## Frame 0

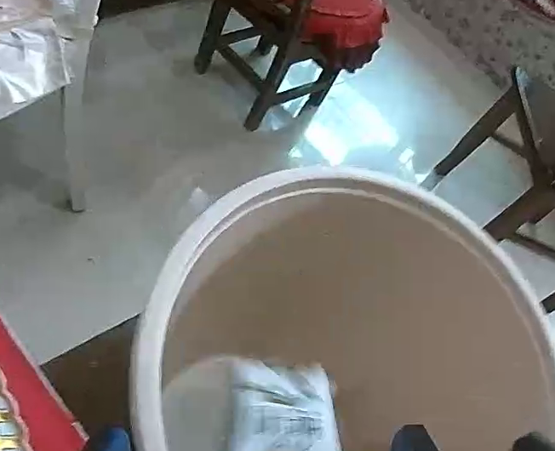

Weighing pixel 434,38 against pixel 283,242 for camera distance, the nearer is pixel 283,242.
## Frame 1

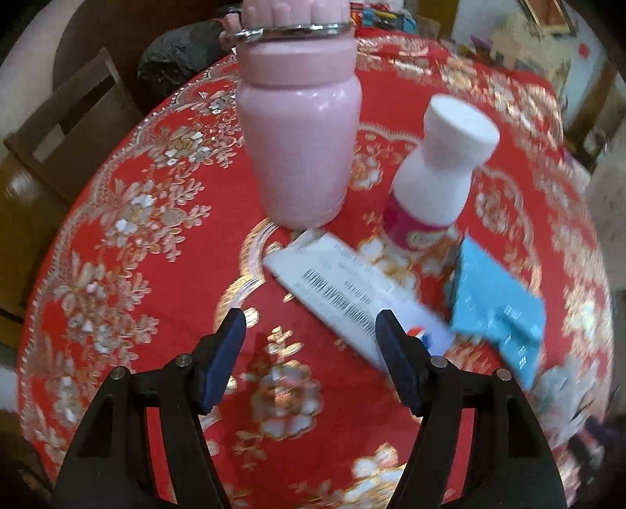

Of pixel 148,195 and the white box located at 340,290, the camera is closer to the white box located at 340,290.
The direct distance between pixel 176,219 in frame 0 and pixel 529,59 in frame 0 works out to 5.3 feet.
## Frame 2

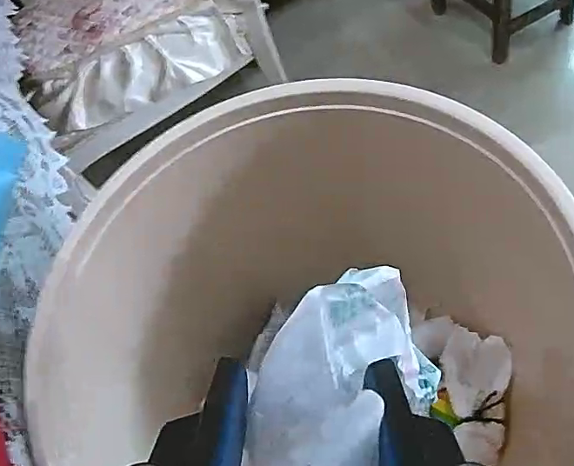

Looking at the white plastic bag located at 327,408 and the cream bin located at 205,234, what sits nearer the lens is the white plastic bag.
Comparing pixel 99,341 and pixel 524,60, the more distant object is pixel 524,60.
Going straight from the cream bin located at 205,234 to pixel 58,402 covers 0.5 feet.
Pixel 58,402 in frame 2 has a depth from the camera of 0.8 feet.
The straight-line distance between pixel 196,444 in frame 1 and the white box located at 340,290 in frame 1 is 0.4 feet.
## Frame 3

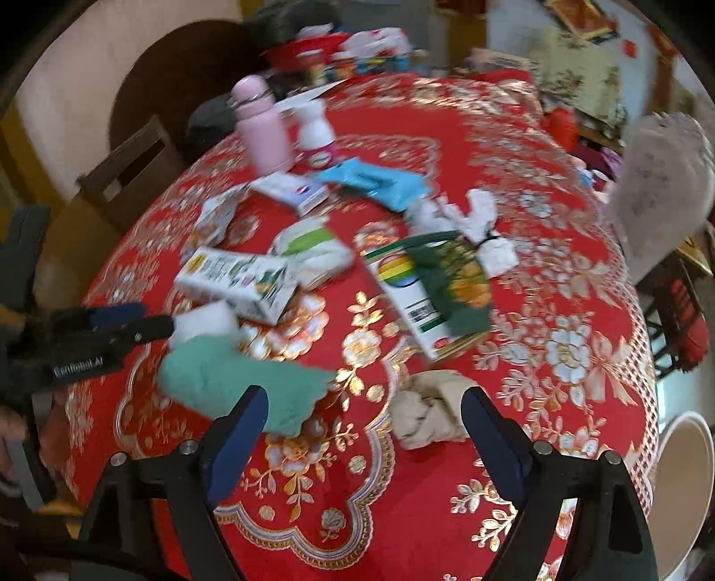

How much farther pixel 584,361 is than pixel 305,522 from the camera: 0.1 feet.
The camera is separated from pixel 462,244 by 0.6 feet.
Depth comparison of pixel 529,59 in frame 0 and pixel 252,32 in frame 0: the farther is pixel 529,59 in frame 0.
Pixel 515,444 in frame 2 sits 1.0 feet from the camera.
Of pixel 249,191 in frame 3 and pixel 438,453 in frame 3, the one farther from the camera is pixel 249,191 in frame 3.
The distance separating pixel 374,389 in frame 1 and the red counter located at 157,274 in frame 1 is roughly 0.6 feet.
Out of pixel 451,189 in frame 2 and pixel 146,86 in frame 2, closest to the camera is pixel 451,189 in frame 2.
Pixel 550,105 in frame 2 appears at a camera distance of 3.7 feet.
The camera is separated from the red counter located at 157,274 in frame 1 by 0.6 feet.
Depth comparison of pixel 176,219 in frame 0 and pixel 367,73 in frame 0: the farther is pixel 367,73 in frame 0.
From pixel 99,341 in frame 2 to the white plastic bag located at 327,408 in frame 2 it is 0.7 feet.
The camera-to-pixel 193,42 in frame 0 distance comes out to 5.0 feet.
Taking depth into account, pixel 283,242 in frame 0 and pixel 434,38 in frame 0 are 7.0 feet apart.
